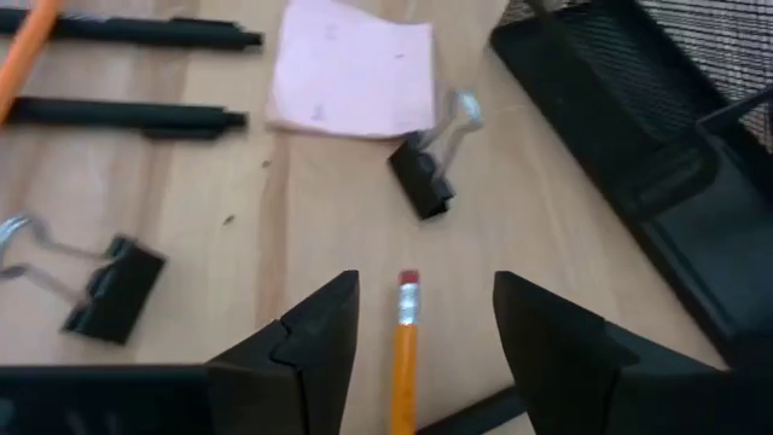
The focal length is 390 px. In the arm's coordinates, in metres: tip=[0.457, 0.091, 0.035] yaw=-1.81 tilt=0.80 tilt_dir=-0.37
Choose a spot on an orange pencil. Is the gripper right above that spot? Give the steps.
Orange pencil: pixel (405, 351)
Where the gripper would land: (403, 311)
Offset right in the image ≈ 0.000 m
Offset up in the image ≈ -0.013 m
Image right, in the arm's axes = (cos(yaw), sin(yaw)) = (cos(-1.81), sin(-1.81)) = (-0.237, -0.972)
Image up, in the arm's axes = (-sin(yaw), cos(yaw)) = (0.972, -0.237)
Move = offset right × image right + offset up × image up = 0.000 × (-0.237, -0.972) + (-0.013) × (0.972, -0.237) = (-0.013, 0.003) m
Target = tip + move = (0.457, 0.091) + (-0.013, 0.003) = (0.444, 0.094) m
Length of the move = √((-0.013)² + 0.003²) = 0.013 m
Lined up (within 0.02 m)? 0.013 < 0.02, so yes
